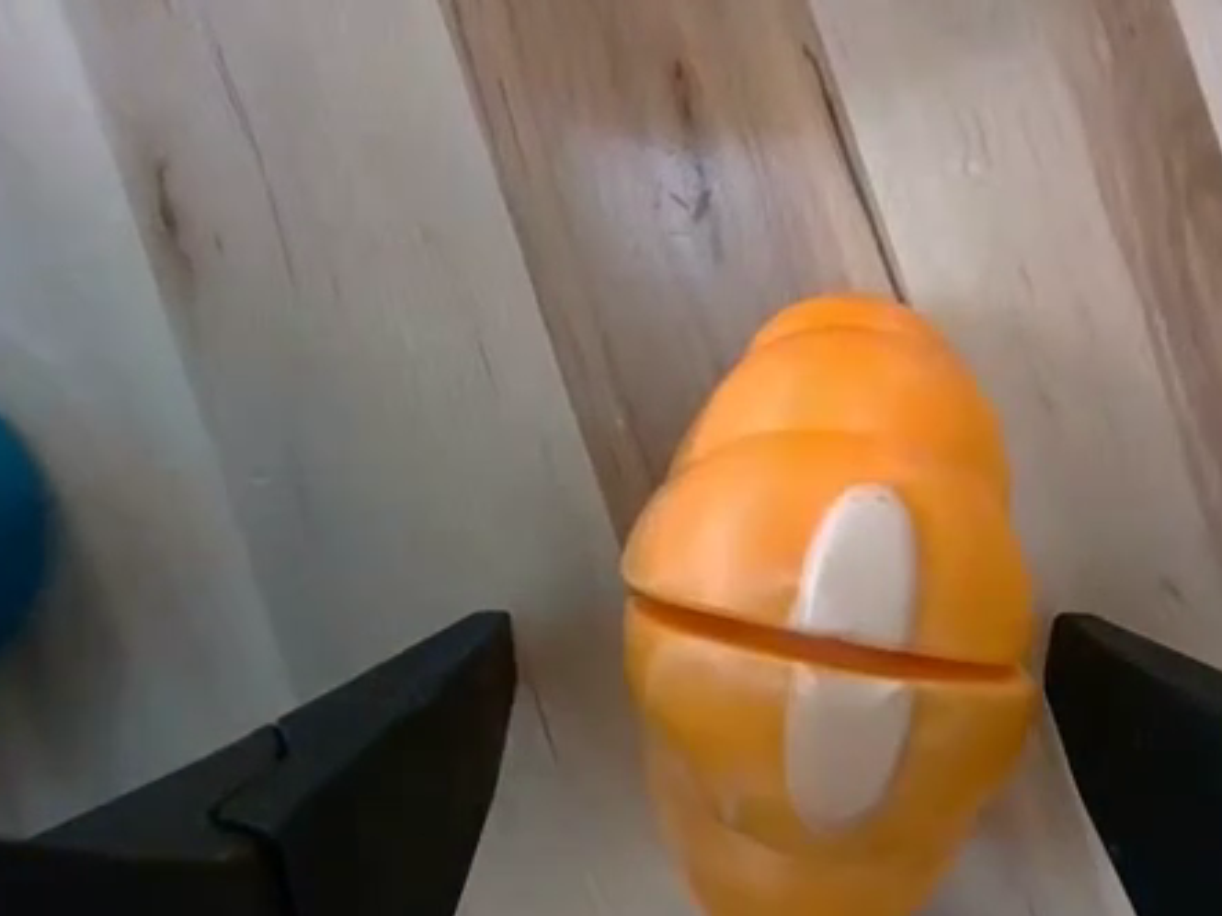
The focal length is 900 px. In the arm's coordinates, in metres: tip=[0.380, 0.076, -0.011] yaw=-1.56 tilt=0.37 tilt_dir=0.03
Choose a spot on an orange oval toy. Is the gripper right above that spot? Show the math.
Orange oval toy: pixel (826, 561)
Where the gripper would land: (800, 660)
Gap right in the picture ≈ -0.001 m
Gap up in the picture ≈ 0.013 m
Picture right, in the arm's axes = (cos(yaw), sin(yaw)) = (cos(-1.56), sin(-1.56)) = (0.011, -1.000)
Picture up, in the arm's axes = (-sin(yaw), cos(yaw)) = (1.000, 0.011)
Move = gap right × picture right + gap up × picture up = -0.001 × (0.011, -1.000) + 0.013 × (1.000, 0.011) = (0.013, 0.001) m
New position = tip + move = (0.380, 0.076) + (0.013, 0.001) = (0.393, 0.077) m
Length of the move = √(0.013² + 0.001²) = 0.013 m
Lined up (within 0.02 m)? 0.013 < 0.02, so yes
